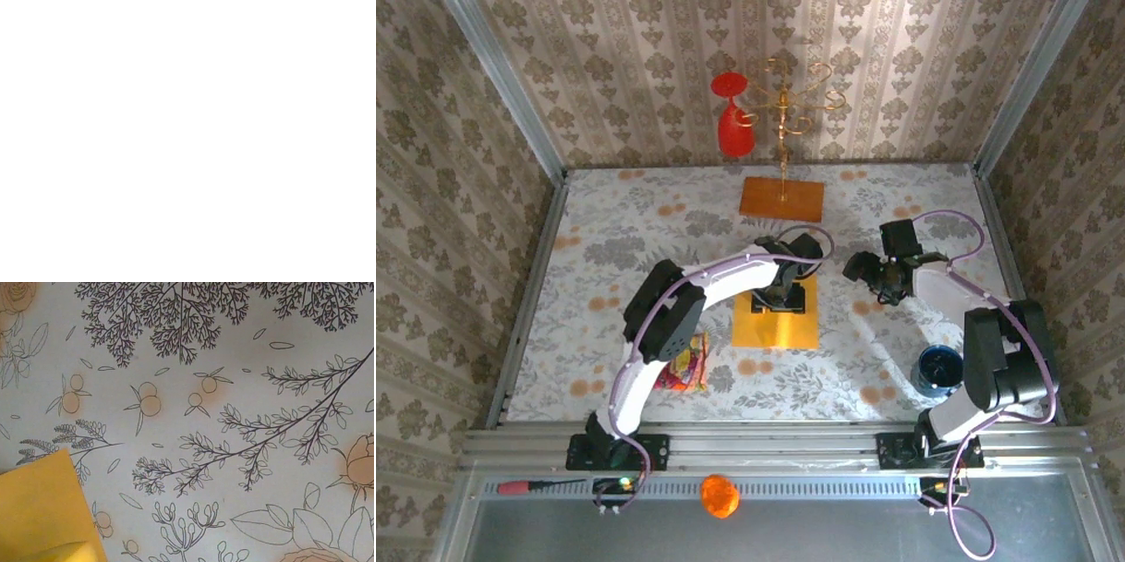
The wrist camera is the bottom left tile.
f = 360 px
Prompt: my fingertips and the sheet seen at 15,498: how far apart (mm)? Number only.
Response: 166

